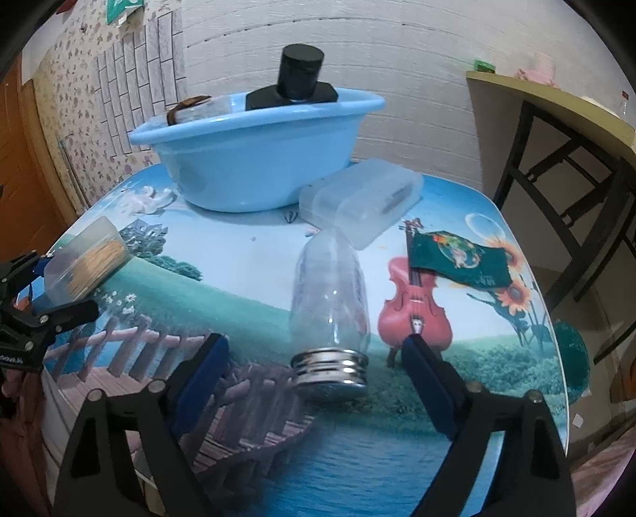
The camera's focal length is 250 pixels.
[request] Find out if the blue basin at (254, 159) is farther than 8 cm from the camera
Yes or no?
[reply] Yes
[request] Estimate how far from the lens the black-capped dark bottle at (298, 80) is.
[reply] Looks like 10.3 cm.
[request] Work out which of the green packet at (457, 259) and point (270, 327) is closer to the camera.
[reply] Point (270, 327).
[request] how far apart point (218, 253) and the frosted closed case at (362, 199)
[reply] Around 11.2 cm, point to point.
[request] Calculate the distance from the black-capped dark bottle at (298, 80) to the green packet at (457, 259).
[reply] Around 15.4 cm, point to point.
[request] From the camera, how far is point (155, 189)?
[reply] Estimated at 26.8 cm.
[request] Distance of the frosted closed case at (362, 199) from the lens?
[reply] 16.8 cm or so.
